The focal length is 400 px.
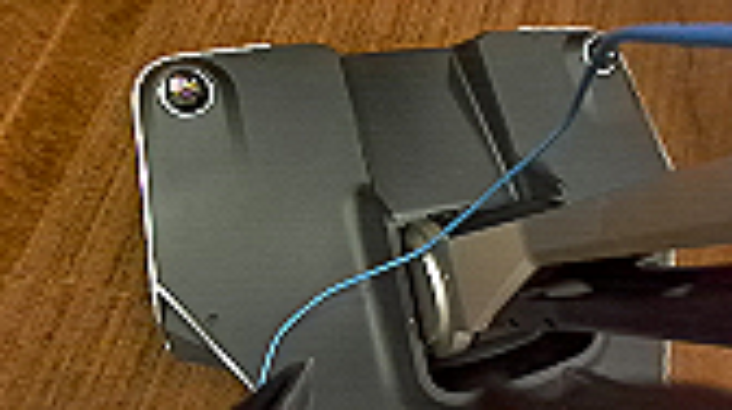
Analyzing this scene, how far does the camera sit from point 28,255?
60.5cm

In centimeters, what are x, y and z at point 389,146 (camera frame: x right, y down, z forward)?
(2.9, -7.2, 48.1)

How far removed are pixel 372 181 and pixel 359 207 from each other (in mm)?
61

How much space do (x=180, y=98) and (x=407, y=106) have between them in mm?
263

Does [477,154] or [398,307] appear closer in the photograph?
[398,307]

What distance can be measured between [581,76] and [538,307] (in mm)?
396

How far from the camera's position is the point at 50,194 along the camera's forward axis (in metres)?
0.629

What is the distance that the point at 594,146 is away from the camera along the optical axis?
0.514 metres

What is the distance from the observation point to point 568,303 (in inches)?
10.52

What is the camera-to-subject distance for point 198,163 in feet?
1.315

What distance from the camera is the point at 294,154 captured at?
42.1 centimetres

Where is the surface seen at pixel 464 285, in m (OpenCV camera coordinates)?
(0.080, 0.065, 0.322)

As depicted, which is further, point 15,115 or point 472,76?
point 15,115

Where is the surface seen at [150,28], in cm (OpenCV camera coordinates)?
(-38.0, -31.2, 69.5)

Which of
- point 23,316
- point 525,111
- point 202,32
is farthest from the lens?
point 202,32

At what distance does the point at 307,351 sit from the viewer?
36.1 centimetres

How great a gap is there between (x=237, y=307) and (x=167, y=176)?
0.147 m

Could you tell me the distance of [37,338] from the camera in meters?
0.585

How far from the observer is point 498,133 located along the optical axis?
500mm

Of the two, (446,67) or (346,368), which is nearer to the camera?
(346,368)

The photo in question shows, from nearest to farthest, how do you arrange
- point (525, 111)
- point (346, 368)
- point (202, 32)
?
point (346, 368)
point (525, 111)
point (202, 32)

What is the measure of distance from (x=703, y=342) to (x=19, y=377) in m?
0.763

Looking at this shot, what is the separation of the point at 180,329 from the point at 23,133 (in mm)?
510
